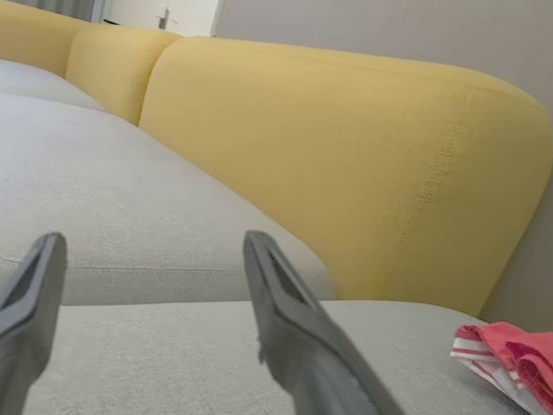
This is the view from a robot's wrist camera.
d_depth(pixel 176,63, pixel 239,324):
97.8 cm
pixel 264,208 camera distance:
95.9 cm
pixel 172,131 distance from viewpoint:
132.8 cm
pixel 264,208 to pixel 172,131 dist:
51.8 cm
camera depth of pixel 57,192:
58.2 cm
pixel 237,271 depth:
61.7 cm
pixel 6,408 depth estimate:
6.0 cm
